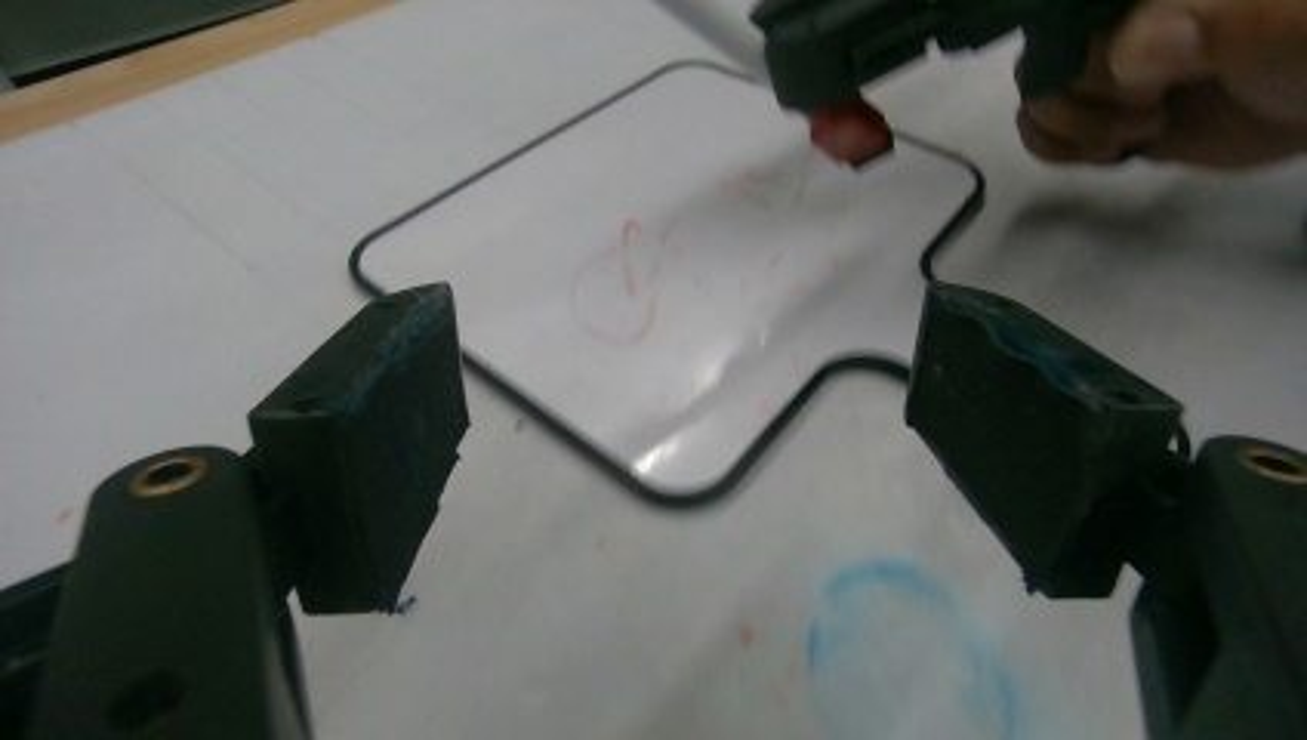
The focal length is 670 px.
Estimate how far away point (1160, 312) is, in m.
0.225
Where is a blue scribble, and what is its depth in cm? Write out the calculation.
Location: (910, 676)
Endpoints: (809, 649), (987, 649)
Span in pixels = 987 - 809 = 178 px
Physical span ≈ 4.1 cm
Depth = focal length · physical span / span in pixels = 670 · 4.1 / 178 = 15.4 cm
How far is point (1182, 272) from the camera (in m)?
0.239
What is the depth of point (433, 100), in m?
0.311
